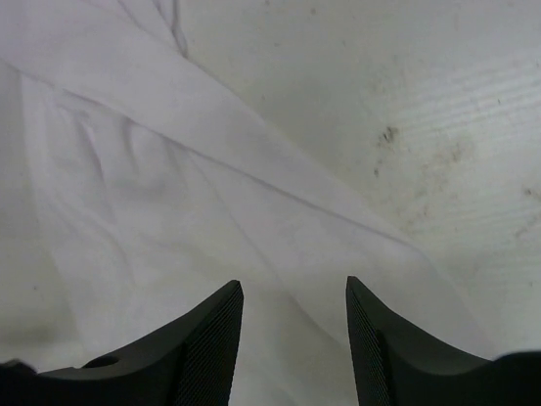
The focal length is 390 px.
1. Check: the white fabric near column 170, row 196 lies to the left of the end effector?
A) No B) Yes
B) Yes
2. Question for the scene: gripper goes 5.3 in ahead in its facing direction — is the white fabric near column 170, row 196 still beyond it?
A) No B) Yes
A) No
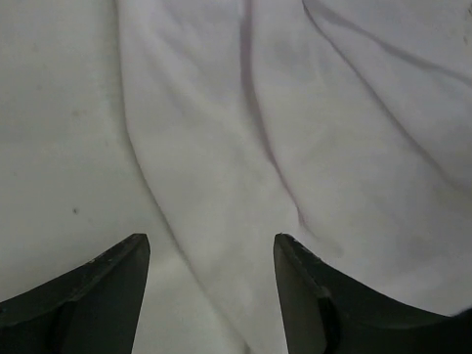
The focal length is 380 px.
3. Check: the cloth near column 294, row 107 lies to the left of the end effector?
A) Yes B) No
B) No
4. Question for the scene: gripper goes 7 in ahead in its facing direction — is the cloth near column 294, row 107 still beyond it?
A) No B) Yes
A) No
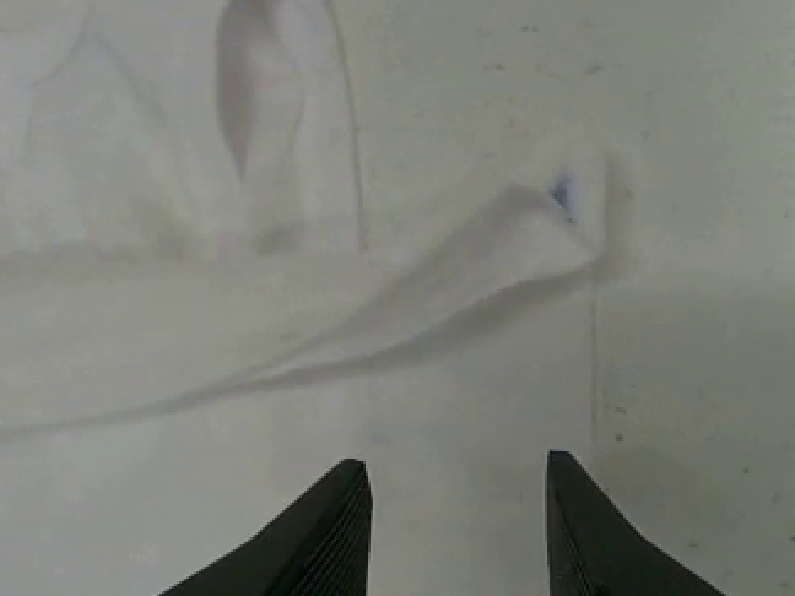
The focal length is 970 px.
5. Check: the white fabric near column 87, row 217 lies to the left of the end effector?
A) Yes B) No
A) Yes
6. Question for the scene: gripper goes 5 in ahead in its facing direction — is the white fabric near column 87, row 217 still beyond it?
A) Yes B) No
B) No
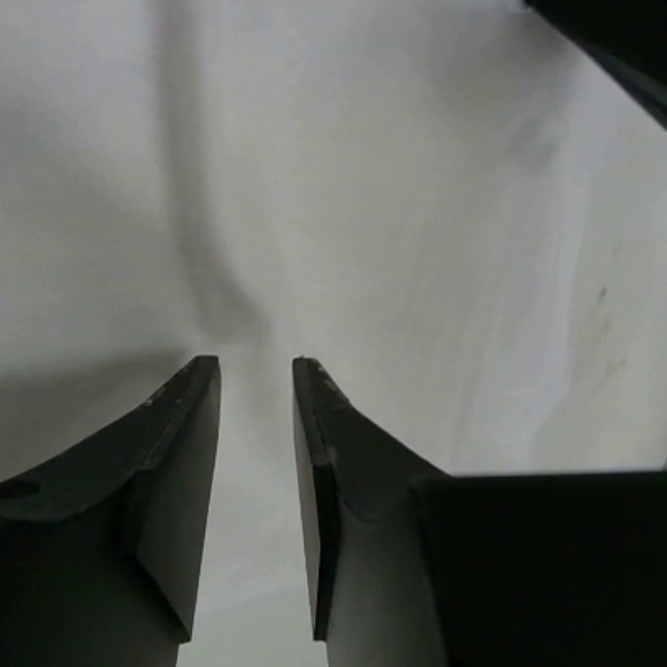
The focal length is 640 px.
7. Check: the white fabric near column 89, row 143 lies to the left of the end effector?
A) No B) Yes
B) Yes
